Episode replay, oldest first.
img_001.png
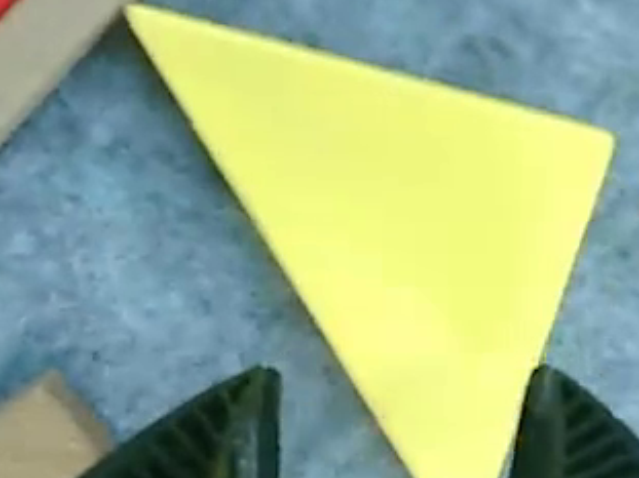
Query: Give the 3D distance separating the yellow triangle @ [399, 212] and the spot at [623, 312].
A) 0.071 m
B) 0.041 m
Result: B) 0.041 m
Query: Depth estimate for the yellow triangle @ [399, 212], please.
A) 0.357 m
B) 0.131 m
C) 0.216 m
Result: B) 0.131 m
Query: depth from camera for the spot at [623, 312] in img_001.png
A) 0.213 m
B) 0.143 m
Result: B) 0.143 m
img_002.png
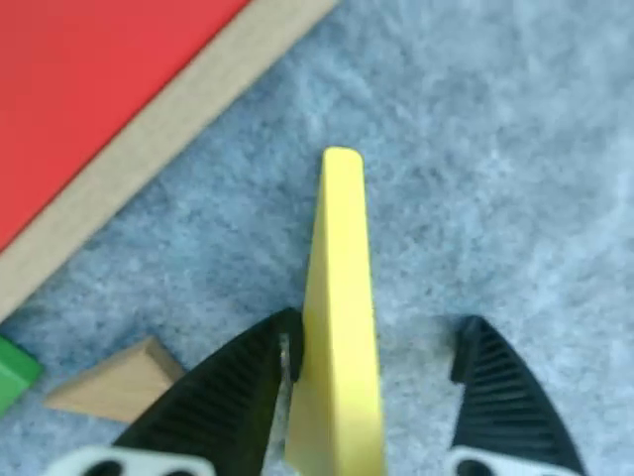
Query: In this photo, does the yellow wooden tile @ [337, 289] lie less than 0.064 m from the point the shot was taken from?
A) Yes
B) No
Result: B) No
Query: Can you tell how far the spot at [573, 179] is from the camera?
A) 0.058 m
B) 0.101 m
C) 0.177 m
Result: B) 0.101 m
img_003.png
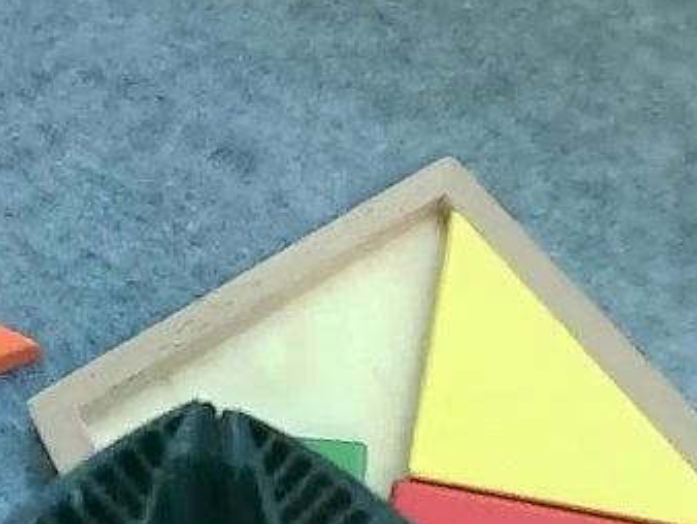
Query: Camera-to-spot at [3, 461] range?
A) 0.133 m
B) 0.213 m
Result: B) 0.213 m
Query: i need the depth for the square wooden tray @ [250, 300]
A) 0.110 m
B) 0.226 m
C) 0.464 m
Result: B) 0.226 m
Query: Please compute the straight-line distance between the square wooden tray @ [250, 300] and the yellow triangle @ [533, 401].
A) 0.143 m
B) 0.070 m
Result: B) 0.070 m
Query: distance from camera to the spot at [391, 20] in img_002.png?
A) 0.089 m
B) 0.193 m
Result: A) 0.089 m
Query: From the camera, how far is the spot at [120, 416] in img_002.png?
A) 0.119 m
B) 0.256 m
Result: A) 0.119 m
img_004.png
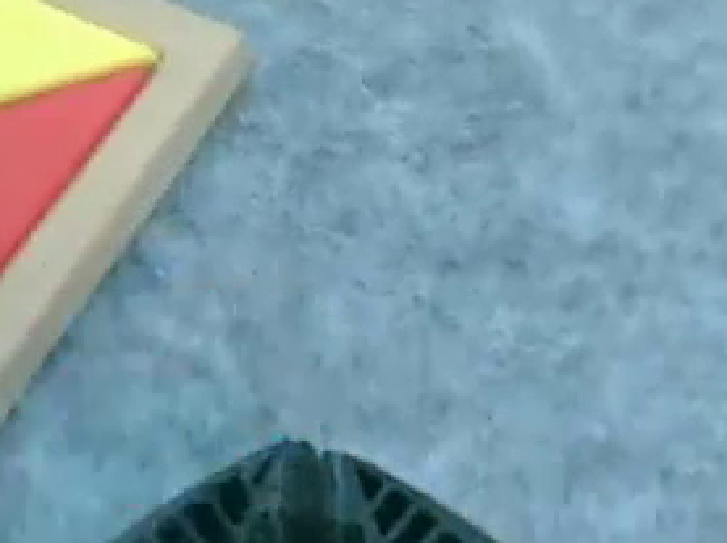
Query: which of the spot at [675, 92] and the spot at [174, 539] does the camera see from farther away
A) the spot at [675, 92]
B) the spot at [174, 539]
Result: A) the spot at [675, 92]
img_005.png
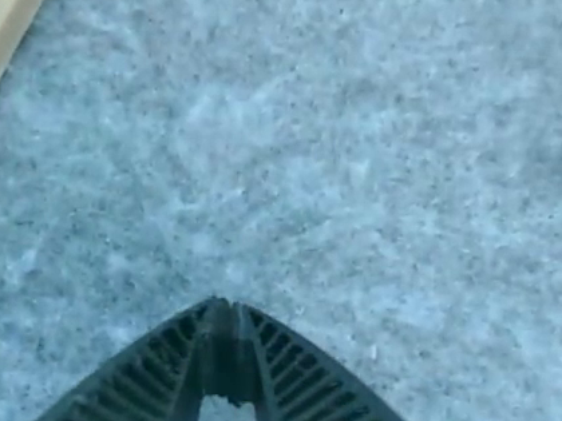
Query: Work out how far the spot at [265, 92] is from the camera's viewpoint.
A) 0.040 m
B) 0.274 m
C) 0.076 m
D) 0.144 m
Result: D) 0.144 m
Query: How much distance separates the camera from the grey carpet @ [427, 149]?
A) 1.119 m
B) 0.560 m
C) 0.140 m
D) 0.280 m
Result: C) 0.140 m
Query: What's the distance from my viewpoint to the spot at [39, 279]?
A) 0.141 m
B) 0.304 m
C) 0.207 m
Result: A) 0.141 m
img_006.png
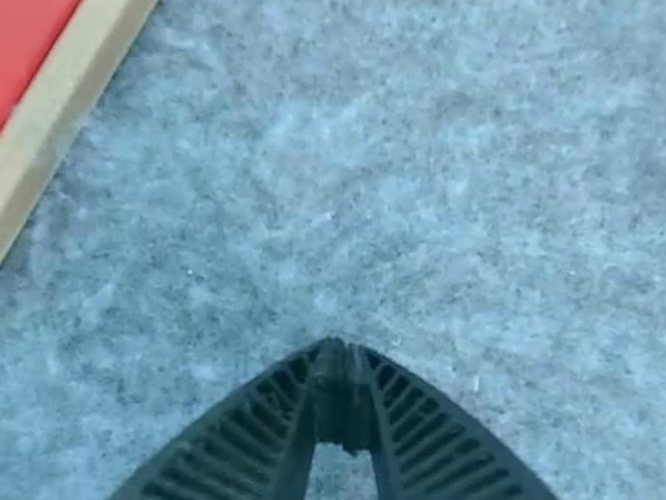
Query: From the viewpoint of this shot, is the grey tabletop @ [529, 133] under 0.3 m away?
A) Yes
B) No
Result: A) Yes
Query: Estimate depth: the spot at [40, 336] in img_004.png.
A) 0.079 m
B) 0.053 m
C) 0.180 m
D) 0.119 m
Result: C) 0.180 m
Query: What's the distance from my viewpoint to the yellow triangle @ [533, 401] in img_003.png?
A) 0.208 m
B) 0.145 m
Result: A) 0.208 m
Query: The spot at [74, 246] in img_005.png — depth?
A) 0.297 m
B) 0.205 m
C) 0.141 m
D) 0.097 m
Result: C) 0.141 m
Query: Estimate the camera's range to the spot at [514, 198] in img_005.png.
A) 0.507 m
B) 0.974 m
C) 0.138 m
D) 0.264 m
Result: C) 0.138 m
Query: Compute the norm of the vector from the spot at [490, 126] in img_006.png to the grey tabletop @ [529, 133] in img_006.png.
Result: 0.008 m
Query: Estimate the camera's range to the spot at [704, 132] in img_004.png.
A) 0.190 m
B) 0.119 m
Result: A) 0.190 m
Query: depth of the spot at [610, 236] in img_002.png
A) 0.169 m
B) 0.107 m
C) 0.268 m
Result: B) 0.107 m
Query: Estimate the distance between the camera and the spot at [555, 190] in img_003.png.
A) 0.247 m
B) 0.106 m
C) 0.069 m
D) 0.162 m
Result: A) 0.247 m
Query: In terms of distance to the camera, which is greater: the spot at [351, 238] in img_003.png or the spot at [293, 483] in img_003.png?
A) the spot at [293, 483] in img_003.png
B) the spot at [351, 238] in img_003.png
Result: B) the spot at [351, 238] in img_003.png
